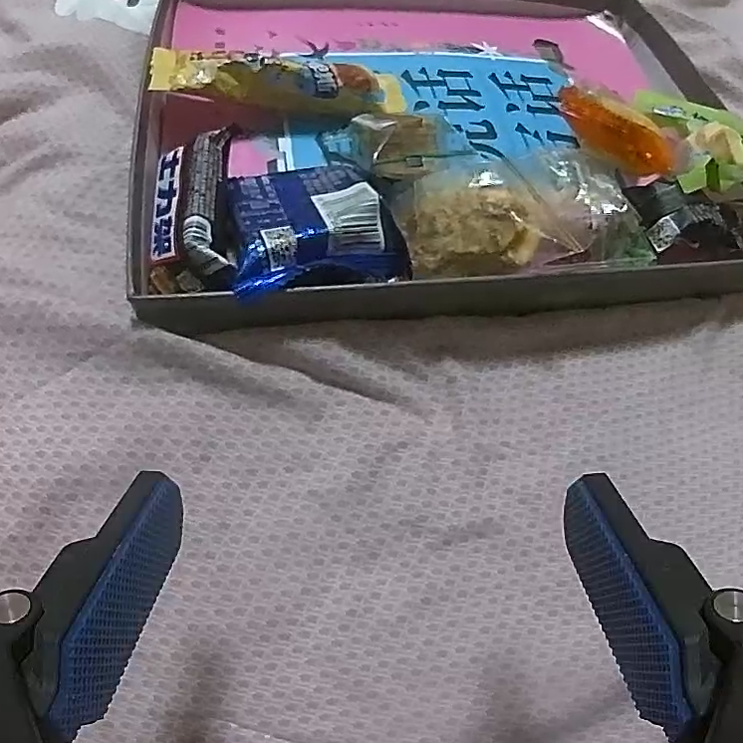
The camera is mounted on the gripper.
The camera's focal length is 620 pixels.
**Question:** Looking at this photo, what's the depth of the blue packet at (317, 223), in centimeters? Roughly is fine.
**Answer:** 20cm

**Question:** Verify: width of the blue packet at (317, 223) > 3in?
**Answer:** no

